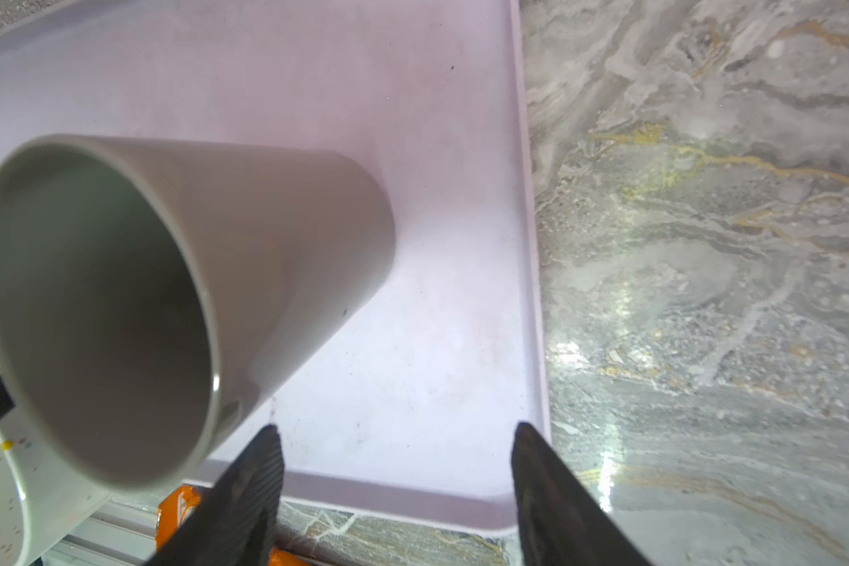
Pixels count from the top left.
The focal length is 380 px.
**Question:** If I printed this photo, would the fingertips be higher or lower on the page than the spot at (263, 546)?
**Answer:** Higher.

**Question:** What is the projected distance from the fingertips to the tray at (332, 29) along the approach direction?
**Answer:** 13.3 cm.

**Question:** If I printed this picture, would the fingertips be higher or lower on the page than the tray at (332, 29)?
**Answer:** Lower.

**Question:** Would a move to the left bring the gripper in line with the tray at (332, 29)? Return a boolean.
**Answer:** True

